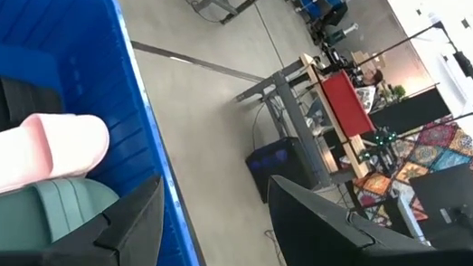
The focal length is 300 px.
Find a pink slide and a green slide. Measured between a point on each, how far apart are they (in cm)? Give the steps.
Pink slide: pixel (15, 160), depth ≈ 37.6 cm
Green slide: pixel (15, 220), depth ≈ 35.0 cm
Difference in the image plane ≈ 7.1 cm
Depth difference = 37.6 − 35.0 = 2.6 cm
Total distance = √(difference in the image plane² + depth difference²) = √(7.1² + 2.6²) = 7.6 cm
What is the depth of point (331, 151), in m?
3.004
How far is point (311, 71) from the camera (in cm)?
274.4
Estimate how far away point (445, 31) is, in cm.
286.2
